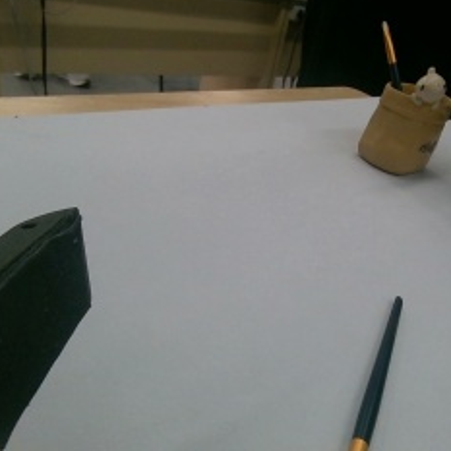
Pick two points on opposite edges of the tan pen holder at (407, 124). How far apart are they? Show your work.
Physical size ≈ 7.1 cm
Edges: (385, 171), (415, 103)
Size in pixels = √((415 - 385)² + (171 - 103)²) = 74 px
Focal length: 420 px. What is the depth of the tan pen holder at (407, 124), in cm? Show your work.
Depth = focal length · physical size / size in pixels = 420 · 7.1 / 74 = 40.3 cm
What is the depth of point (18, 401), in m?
0.067
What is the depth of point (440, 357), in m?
0.234
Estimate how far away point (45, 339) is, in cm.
7.5
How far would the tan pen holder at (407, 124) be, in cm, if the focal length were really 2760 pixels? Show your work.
Depth = focal length · physical size / size in pixels = 2760 · 7.1 / 74 = 264.8 cm
